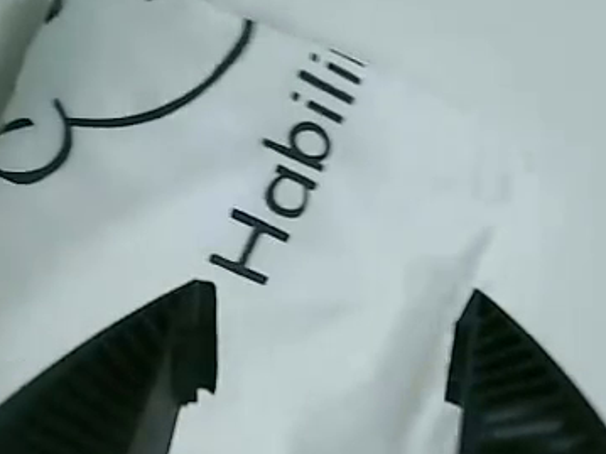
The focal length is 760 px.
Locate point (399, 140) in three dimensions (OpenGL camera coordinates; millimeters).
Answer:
(28, 25, -220)

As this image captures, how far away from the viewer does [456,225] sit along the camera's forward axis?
231 millimetres

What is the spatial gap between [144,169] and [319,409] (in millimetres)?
83

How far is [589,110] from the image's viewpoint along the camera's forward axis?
26.4cm

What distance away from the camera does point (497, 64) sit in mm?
252

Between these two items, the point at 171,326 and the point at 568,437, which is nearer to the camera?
the point at 568,437

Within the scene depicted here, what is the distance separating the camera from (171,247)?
19.6 centimetres

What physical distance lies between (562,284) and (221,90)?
13.9cm

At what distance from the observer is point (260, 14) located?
0.231m

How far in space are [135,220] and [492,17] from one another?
138 millimetres

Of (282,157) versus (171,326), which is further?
(282,157)

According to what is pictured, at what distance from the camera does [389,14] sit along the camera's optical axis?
242 mm

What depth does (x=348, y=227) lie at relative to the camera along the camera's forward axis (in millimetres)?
215

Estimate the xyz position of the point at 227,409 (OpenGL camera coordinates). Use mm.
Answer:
(-20, -49, -206)

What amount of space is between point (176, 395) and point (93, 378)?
0.058 feet

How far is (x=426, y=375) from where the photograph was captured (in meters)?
0.228

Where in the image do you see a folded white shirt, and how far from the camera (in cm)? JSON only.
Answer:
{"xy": [208, 164], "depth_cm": 19.8}
